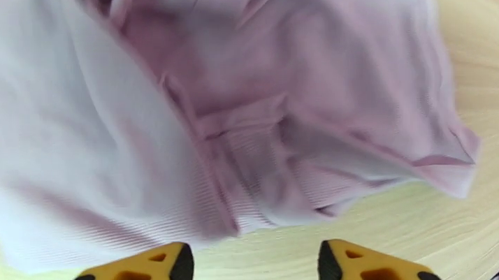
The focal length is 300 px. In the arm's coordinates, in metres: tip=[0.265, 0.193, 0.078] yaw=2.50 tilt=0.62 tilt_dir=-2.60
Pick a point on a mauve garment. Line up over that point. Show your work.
Mauve garment: pixel (198, 77)
Where the gripper would land: (224, 210)
Offset right in the image: about -0.013 m
Offset up in the image: about 0.075 m
Image right, in the arm's axes = (cos(yaw), sin(yaw)) = (cos(2.50), sin(2.50)) = (-0.801, 0.598)
Image up, in the arm's axes = (-sin(yaw), cos(yaw)) = (-0.598, -0.801)
Move = offset right * image right + offset up * image up = -0.013 * (-0.801, 0.598) + 0.075 * (-0.598, -0.801) = (-0.034, -0.068) m
New position = tip + move = (0.265, 0.193) + (-0.034, -0.068) = (0.231, 0.125) m
Length of the move = sqrt((-0.034)^2 + (-0.068)^2) = 0.076 m
Lined up already (within 0.02 m)? 0.076 >= 0.02, so no
